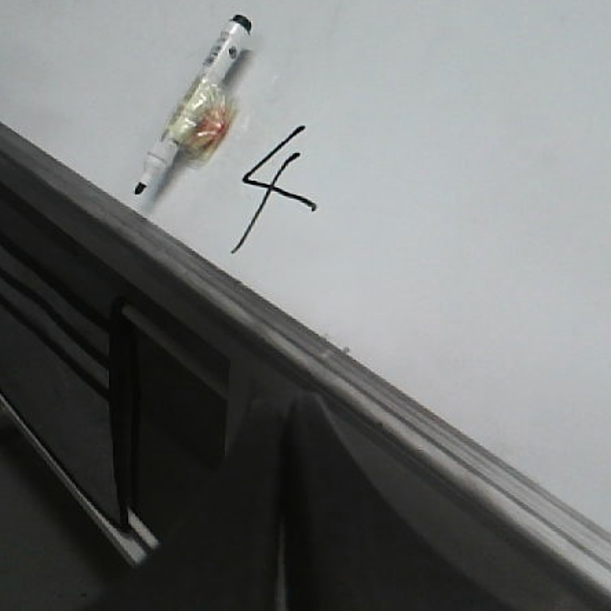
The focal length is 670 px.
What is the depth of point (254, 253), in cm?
37.6
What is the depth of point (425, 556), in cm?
7.0
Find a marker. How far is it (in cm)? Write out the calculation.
Pixel: (225, 51)
Edge pixels: (141, 192), (245, 18)
Apparent span = √((245 − 141)² + (192 − 18)²) = 203 px
Real span ≈ 13.0 cm
Distance = focal length × real span / apparent span = 670 × 13.0 / 203 = 42.9 cm
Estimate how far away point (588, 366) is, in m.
0.28
